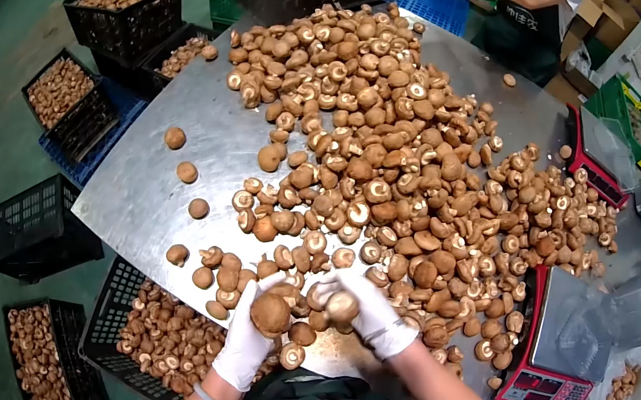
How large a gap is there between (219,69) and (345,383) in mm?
751

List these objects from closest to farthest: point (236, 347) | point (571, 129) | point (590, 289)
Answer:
point (236, 347) < point (590, 289) < point (571, 129)

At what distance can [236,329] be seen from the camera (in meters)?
0.39

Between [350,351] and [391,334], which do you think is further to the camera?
[350,351]

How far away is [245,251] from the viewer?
1.958 feet

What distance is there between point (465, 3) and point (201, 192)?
10.338 feet

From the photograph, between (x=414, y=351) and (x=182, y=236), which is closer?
(x=414, y=351)

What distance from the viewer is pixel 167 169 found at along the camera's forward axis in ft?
2.08

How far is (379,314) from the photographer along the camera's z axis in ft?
1.35

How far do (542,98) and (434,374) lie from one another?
1068 mm

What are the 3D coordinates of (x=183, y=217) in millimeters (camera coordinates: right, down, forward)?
(-280, 38, 606)

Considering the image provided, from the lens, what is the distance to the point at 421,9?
218.3 centimetres

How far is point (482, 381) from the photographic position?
0.54 m

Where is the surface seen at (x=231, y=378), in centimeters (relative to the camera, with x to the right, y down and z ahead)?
(-12.3, 24.2, 36.9)

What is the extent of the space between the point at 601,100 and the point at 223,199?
81.04 inches

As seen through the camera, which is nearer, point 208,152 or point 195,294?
point 195,294

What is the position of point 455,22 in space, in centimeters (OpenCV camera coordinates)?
(115.2, -152.5, 225.8)

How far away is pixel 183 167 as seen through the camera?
61.2 centimetres

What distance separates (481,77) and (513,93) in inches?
5.45

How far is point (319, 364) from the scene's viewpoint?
0.53m

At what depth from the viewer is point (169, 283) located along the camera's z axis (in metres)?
0.55

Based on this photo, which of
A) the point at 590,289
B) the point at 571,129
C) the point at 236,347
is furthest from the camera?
the point at 571,129

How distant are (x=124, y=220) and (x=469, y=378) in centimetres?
80.6
